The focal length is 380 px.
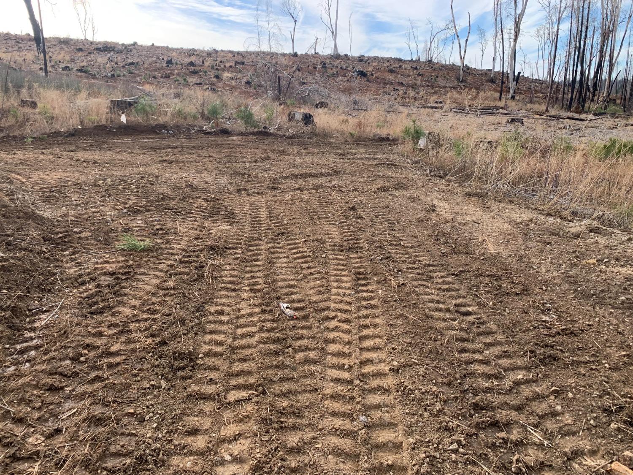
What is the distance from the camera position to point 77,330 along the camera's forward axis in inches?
98.3

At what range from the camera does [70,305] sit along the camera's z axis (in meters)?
2.72

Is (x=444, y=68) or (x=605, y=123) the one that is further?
(x=444, y=68)

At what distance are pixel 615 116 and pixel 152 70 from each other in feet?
93.0

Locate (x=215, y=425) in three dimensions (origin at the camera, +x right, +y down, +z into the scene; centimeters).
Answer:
(-52, 96, 192)

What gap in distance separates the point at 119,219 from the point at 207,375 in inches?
109

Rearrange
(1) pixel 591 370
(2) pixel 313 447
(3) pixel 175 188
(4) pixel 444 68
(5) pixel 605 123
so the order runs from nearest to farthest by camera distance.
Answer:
1. (2) pixel 313 447
2. (1) pixel 591 370
3. (3) pixel 175 188
4. (5) pixel 605 123
5. (4) pixel 444 68

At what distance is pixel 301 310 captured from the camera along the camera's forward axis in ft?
9.54

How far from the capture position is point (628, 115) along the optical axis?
19.8 m

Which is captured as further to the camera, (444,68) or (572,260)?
(444,68)

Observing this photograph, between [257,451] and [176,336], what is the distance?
106cm

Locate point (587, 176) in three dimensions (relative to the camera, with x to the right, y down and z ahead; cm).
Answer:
(396, -89, 548)

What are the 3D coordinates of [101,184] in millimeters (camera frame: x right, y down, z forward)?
(-3065, -758, 5348)

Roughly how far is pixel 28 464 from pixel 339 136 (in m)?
10.7

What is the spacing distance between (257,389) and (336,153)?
7.46 meters

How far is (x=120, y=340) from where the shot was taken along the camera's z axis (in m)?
2.44

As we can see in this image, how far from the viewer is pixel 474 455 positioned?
1822mm

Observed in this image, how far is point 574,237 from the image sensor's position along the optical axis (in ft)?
13.8

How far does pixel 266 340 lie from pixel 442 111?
62.9ft

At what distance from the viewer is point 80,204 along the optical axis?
4.52 meters

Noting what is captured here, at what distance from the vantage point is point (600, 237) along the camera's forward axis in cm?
417

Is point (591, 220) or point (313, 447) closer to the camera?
point (313, 447)

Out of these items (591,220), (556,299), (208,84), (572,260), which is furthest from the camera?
(208,84)
